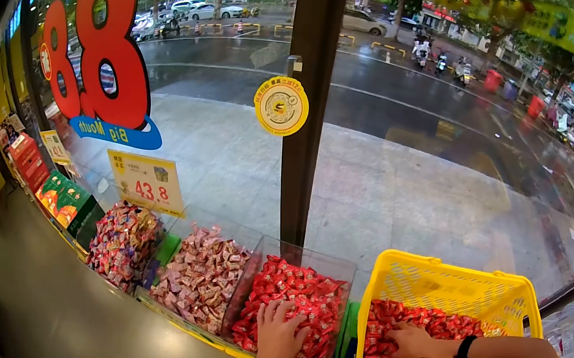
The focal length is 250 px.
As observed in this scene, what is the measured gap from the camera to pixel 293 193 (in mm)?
608

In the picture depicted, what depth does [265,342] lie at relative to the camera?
40.4 cm

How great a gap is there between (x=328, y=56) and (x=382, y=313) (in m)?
0.629

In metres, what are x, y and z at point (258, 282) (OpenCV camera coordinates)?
(-0.084, 0.273, 0.623)

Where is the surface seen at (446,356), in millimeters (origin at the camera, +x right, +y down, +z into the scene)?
(304, 360, 326)

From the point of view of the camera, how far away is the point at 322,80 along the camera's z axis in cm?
41.9

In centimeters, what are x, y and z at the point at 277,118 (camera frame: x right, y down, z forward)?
(-1.7, -9.0, 36.6)

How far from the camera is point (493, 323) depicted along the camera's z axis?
44.9 centimetres

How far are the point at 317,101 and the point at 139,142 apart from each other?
66.6 cm

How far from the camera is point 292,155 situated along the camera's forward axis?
52.7cm

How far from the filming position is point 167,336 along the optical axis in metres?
1.403

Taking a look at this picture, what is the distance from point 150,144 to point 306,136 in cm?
56.2

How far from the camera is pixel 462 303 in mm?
510

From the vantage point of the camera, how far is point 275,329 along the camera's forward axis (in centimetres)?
42.3

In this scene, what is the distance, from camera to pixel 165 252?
2.370ft
